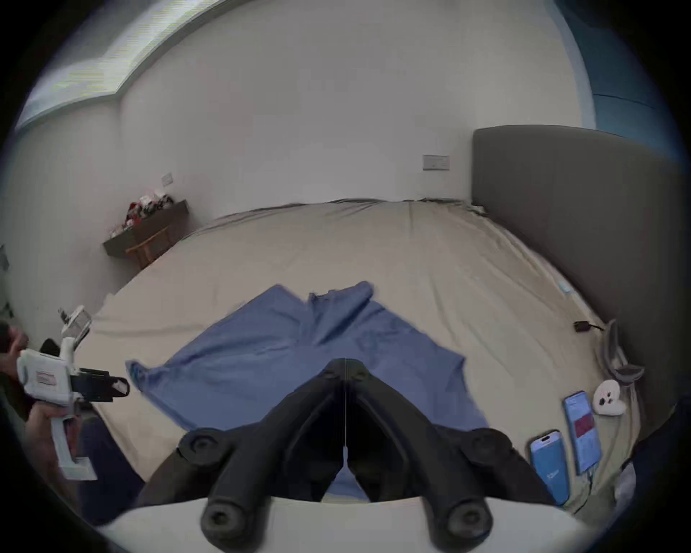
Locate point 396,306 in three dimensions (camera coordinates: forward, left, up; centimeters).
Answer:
(44.8, -11.4, -6.6)

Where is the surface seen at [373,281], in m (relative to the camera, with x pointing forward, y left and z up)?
(0.536, -0.074, -0.011)

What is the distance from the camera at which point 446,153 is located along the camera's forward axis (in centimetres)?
103.2

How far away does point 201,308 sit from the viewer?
49.2 cm

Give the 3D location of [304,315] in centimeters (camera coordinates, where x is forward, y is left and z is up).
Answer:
(44.7, 9.2, -8.7)

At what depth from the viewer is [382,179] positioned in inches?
46.85

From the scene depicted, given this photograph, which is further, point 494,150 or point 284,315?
point 494,150

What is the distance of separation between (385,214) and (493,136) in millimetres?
749

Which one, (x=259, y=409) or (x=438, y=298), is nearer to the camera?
(x=259, y=409)

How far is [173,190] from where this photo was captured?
1.30 meters

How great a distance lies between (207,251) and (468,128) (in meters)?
1.65

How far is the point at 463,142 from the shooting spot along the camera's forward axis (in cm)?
96.5

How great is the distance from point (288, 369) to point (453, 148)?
1413mm

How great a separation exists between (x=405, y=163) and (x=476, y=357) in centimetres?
117.9

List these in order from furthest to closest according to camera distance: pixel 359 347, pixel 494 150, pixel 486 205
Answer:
pixel 486 205
pixel 494 150
pixel 359 347

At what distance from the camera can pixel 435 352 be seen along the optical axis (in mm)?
334

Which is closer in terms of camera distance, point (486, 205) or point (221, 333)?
point (221, 333)

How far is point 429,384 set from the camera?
28.5 centimetres

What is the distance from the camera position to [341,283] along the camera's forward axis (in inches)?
21.22

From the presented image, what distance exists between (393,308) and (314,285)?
22.1 cm

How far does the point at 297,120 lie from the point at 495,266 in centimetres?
130.7

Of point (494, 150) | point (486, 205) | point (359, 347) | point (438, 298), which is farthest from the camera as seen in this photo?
point (486, 205)

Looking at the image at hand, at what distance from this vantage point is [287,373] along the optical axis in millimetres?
328
